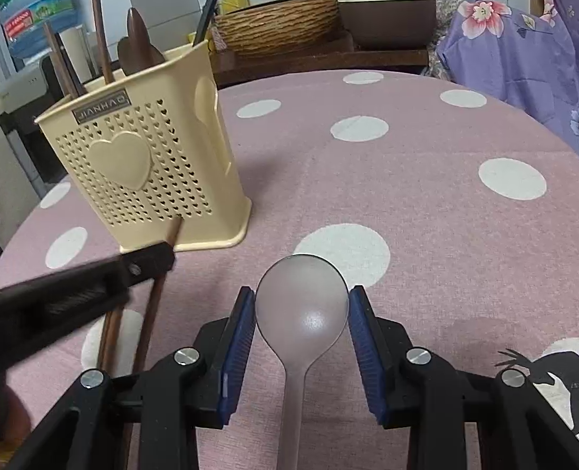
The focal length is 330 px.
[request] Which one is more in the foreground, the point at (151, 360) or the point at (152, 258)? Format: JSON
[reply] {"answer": "point at (152, 258)"}
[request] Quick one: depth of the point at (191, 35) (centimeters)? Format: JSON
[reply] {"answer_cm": 96.3}
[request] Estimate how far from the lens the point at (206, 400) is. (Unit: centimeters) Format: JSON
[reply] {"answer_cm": 7.0}
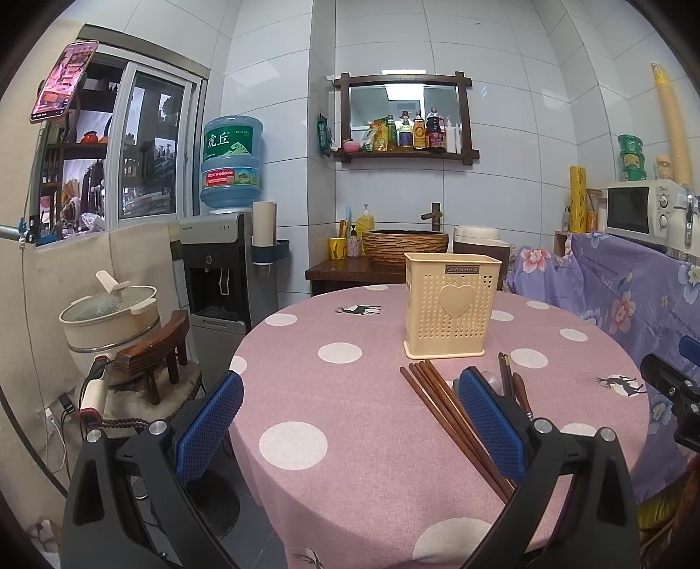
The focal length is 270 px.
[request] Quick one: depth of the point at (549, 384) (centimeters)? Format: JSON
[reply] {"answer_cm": 29.2}
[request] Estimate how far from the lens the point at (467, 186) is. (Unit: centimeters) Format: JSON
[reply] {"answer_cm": 125.3}
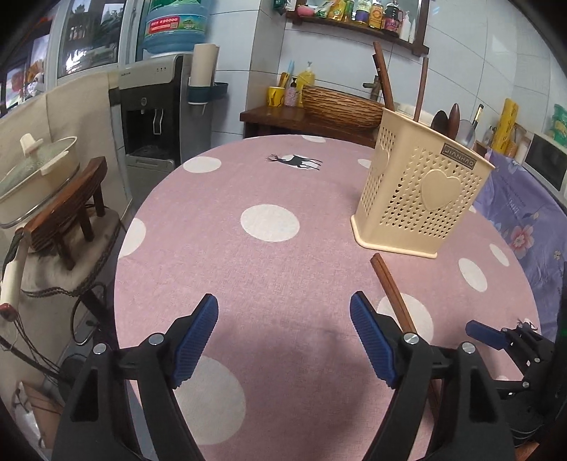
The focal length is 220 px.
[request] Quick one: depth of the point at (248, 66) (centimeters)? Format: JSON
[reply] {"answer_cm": 66.7}
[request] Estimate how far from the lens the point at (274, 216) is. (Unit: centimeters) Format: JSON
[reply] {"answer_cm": 26.7}
